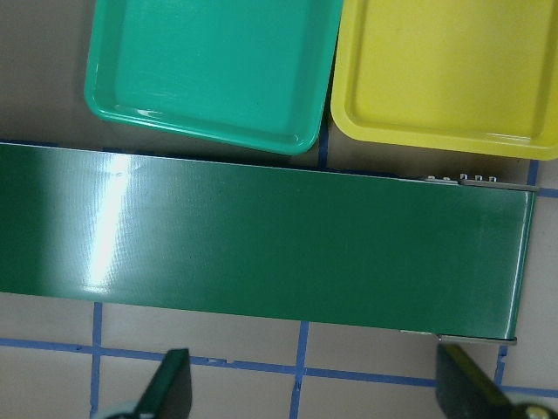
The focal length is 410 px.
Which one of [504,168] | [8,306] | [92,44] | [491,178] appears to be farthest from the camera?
[8,306]

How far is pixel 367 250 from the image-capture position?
0.40m

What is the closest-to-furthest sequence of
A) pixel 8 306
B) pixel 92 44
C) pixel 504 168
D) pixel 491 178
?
pixel 491 178, pixel 92 44, pixel 504 168, pixel 8 306

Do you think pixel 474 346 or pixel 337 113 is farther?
pixel 474 346

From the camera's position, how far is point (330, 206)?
39.3 cm

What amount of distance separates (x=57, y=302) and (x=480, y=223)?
478 mm

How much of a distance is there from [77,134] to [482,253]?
449 millimetres

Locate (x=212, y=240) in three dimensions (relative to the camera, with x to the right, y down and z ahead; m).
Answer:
(-0.068, 0.031, 0.400)

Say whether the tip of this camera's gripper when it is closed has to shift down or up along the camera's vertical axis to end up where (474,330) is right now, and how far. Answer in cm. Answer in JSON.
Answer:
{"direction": "down", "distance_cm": 6.2}

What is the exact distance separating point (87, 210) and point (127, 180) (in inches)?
2.02

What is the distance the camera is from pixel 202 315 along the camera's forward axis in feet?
1.57

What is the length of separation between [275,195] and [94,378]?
327 millimetres

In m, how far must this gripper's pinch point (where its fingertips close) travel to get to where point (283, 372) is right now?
0.35

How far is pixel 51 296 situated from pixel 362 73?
0.40 metres

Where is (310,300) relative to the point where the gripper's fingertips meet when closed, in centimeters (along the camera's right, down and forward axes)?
(1.8, 3.3, 24.3)

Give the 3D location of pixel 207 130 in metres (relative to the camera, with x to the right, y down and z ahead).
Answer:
(-0.077, -0.084, 0.431)

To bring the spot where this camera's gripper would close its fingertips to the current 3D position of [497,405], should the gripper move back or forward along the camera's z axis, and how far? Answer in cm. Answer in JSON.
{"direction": "back", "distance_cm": 5.1}

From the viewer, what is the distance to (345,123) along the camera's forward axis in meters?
0.42

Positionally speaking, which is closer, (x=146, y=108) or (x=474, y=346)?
(x=146, y=108)

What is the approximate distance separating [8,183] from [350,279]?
0.35 m

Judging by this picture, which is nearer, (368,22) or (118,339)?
(368,22)

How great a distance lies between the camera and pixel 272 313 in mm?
405

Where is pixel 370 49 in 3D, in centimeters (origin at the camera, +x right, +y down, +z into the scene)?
(9.6, -17.3, 43.7)

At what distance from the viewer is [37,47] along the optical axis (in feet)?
1.47

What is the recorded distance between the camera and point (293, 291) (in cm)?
40.3

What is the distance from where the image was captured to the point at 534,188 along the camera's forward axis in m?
0.39

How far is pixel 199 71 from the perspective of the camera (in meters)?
0.44
